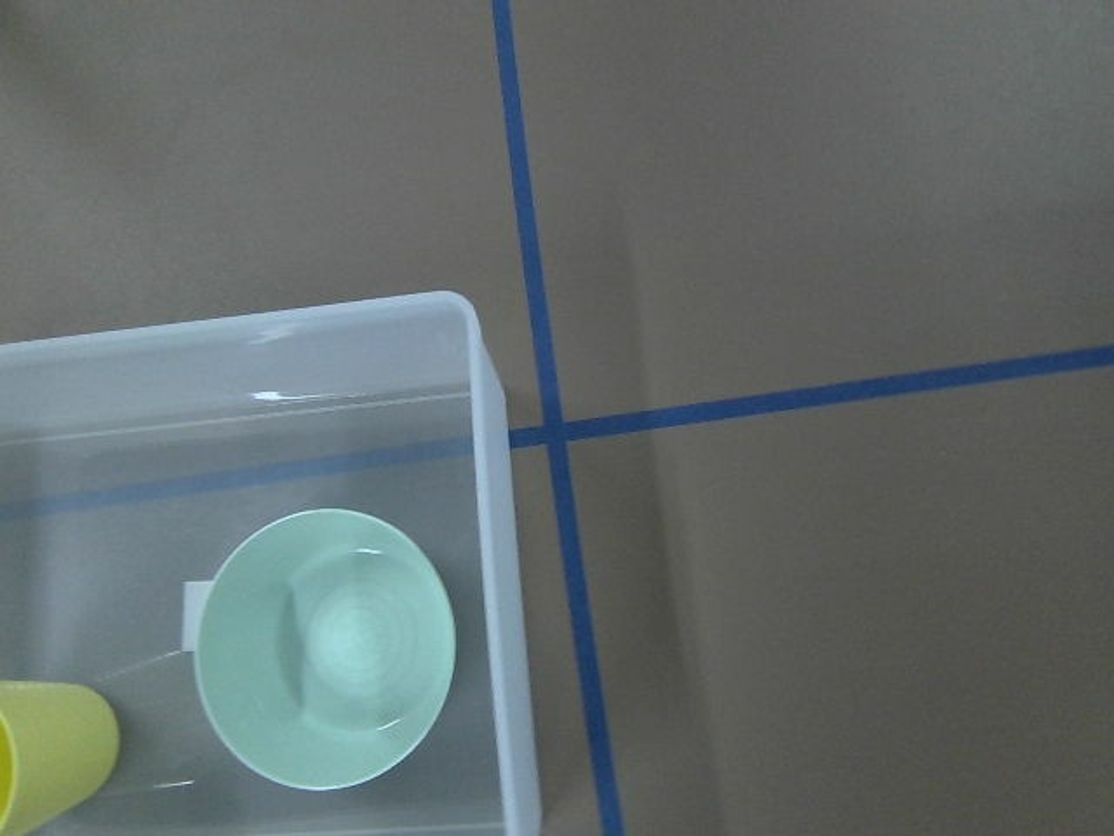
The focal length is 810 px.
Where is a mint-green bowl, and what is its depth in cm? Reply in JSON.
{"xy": [326, 640], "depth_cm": 39.9}
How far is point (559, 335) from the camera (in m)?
0.415
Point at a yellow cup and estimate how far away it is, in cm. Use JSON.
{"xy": [60, 735], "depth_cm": 35.5}
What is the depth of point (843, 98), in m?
0.422
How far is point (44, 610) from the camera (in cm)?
42.0
